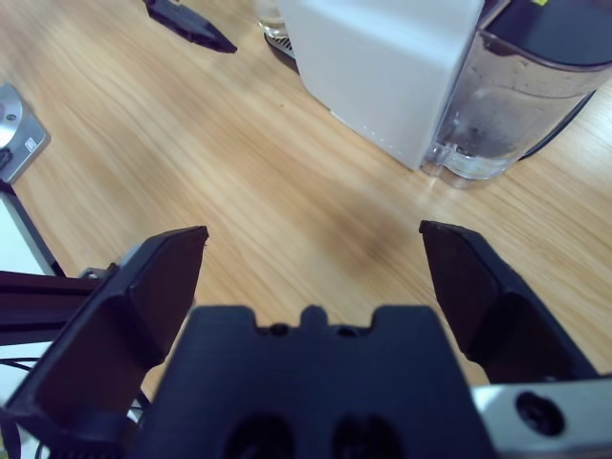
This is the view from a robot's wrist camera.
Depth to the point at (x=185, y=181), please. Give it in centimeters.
Approximately 36.0cm
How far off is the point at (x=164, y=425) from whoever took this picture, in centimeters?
Approximately 4.1cm
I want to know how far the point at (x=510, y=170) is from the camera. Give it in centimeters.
Approximately 28.9cm
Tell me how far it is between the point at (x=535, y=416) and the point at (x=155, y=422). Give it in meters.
Approximately 0.061m
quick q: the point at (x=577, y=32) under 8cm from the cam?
No
